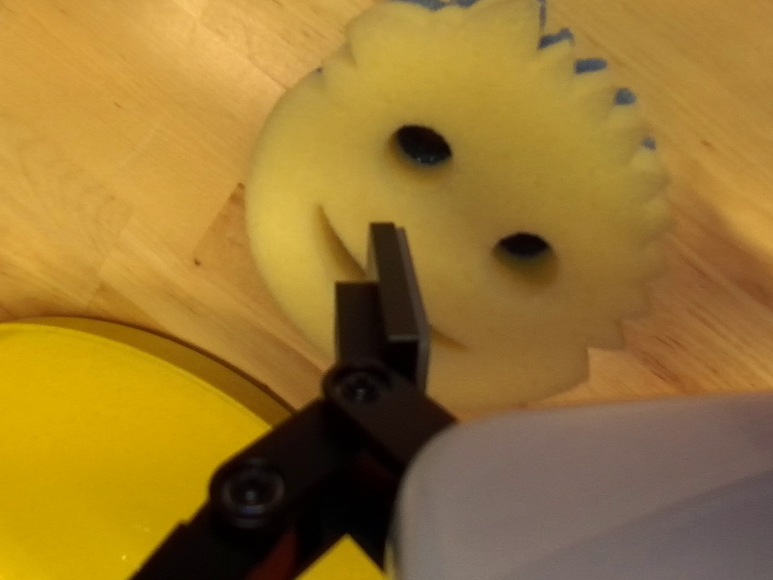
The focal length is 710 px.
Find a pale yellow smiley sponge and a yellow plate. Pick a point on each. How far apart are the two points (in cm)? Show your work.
Pale yellow smiley sponge: pixel (457, 133), depth ≈ 15.8 cm
Yellow plate: pixel (61, 424), depth ≈ 30.2 cm
Gap in the image plane ≈ 17.2 cm
Depth gap = 30.2 - 15.8 = 14.4 cm
Distance = √(gap in the image plane² + depth gap²) = √(17.2² + 14.4²) = 22.4 cm
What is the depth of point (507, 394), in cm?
18.3
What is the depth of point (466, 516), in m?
0.068
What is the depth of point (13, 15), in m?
0.226
